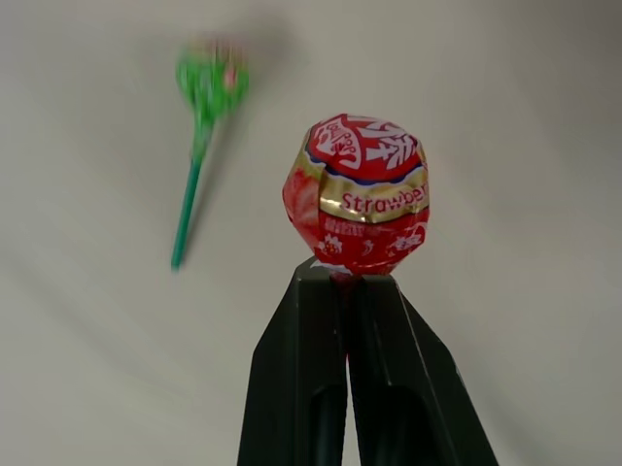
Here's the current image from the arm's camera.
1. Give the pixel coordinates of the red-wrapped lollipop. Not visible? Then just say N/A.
(357, 193)
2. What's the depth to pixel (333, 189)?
~7.1cm
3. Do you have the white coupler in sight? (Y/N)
N
